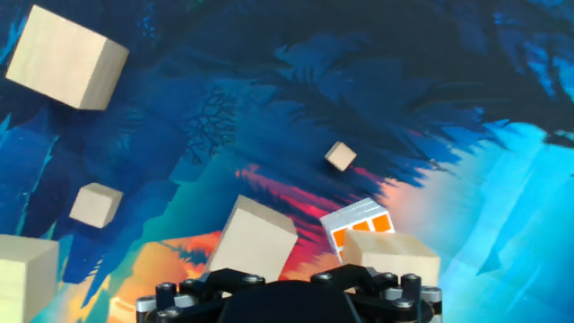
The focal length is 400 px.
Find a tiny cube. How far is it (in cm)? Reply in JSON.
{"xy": [99, 198], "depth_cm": 36.5}
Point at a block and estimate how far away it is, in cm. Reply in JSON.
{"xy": [66, 64], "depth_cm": 32.0}
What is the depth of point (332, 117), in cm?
40.3
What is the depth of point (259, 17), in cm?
38.5
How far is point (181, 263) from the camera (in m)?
0.407
